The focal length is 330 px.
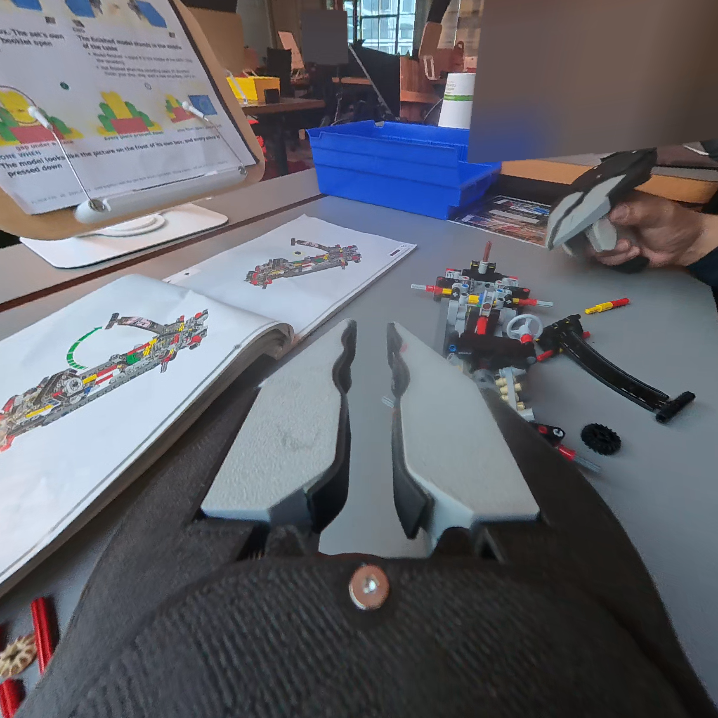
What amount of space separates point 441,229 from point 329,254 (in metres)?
0.191

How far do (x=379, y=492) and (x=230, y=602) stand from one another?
5.78 inches

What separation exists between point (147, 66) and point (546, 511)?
566 millimetres

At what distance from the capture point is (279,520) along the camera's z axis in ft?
0.212

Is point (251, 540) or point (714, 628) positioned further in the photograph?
point (714, 628)

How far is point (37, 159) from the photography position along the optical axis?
0.313 meters

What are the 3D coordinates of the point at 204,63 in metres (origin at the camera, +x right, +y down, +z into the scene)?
(-0.202, -0.393, 0.446)

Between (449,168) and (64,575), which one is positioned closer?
(64,575)

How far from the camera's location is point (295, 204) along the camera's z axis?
1.919ft

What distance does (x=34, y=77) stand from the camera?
0.316 m

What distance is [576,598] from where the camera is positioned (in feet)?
0.165

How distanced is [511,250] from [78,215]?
1.597ft

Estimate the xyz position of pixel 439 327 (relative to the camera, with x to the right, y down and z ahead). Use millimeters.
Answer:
(72, -28, 291)

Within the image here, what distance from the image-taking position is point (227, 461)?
0.247 feet

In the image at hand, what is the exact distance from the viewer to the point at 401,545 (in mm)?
166

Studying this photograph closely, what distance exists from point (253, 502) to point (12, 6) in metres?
0.513

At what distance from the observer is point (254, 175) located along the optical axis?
1.610 feet

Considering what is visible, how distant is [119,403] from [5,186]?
0.245 m

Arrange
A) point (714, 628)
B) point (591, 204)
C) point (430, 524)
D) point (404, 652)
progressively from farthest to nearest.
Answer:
1. point (591, 204)
2. point (714, 628)
3. point (430, 524)
4. point (404, 652)

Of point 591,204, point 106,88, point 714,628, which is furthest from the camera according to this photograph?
point 106,88

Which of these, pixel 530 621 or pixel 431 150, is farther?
pixel 431 150

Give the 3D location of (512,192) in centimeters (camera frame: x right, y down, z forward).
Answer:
(30.5, -32.9, 63.7)

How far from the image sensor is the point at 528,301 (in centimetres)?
30.9
